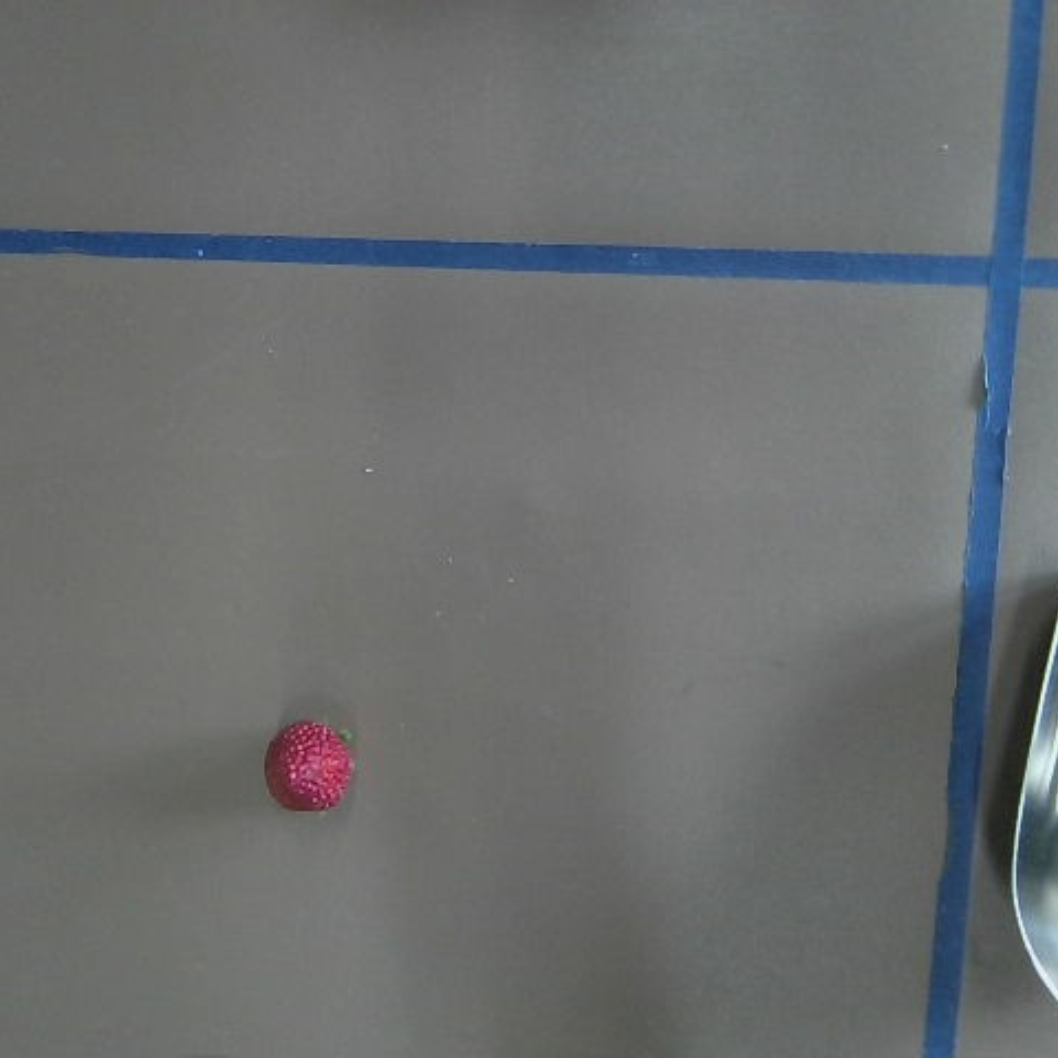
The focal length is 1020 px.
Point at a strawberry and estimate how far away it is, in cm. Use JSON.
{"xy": [309, 765], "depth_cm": 35.5}
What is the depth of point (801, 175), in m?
0.35
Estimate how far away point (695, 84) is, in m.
0.36
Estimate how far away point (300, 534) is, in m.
0.38
